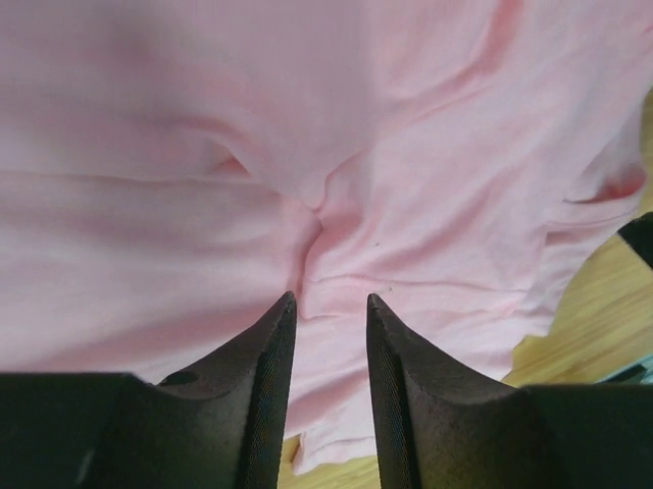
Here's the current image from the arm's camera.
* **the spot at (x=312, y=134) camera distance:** 6 inches
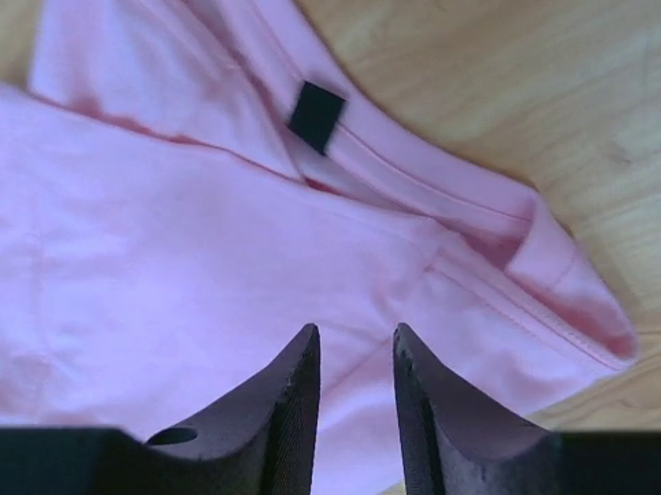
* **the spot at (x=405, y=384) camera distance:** 4 inches
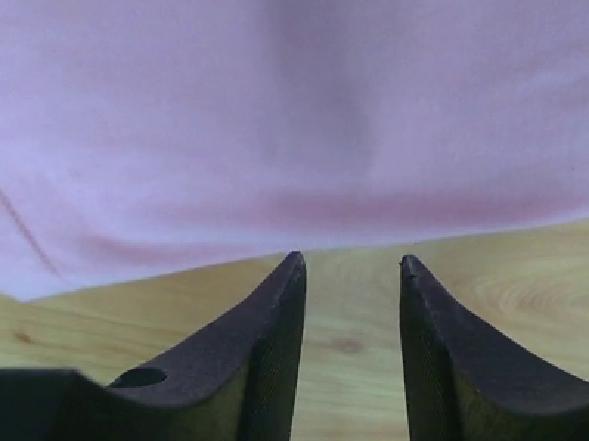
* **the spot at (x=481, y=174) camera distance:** 7 inches
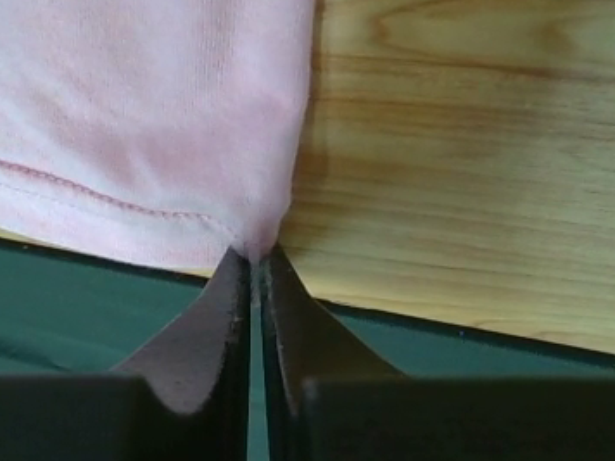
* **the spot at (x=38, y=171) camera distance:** 6 inches
